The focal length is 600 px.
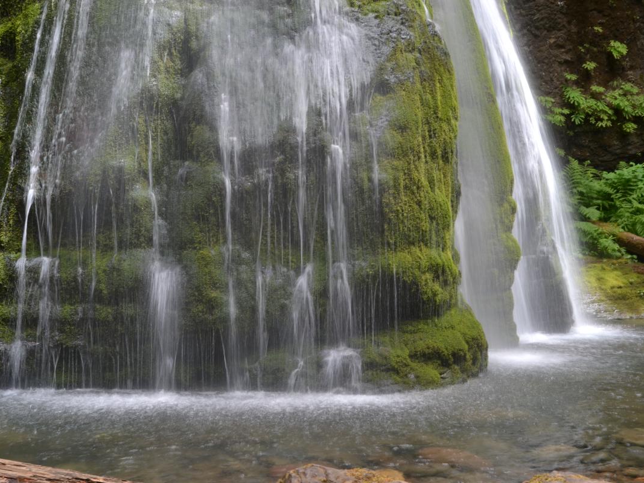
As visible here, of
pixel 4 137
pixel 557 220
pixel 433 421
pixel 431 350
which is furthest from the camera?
pixel 557 220

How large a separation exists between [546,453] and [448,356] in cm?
207

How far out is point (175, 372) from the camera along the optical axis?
20.1 ft

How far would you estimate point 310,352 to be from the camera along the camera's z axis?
236 inches

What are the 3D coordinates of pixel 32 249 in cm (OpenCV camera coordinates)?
(-322, 9, 660)

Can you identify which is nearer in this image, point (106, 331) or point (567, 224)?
point (106, 331)

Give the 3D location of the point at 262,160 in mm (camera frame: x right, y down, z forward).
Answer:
(-638, -859, 6374)

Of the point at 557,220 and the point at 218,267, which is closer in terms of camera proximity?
the point at 218,267

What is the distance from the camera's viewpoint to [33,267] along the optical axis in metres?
6.50

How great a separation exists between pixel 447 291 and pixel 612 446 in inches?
102

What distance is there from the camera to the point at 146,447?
4.21 metres

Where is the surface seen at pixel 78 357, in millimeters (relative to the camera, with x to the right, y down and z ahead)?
(-2562, 1224, 6265)

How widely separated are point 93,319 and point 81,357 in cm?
41

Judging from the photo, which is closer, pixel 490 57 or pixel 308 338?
pixel 308 338

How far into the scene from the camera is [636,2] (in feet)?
49.6

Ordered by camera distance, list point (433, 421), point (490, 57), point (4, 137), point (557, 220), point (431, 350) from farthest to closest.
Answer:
point (557, 220) → point (490, 57) → point (4, 137) → point (431, 350) → point (433, 421)

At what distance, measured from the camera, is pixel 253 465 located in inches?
151

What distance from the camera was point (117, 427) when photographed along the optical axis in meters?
4.73

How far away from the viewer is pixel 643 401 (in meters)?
5.08

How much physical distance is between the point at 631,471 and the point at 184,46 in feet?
19.3

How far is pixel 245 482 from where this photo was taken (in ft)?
11.7

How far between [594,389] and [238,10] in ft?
17.7

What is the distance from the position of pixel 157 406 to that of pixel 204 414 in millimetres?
587
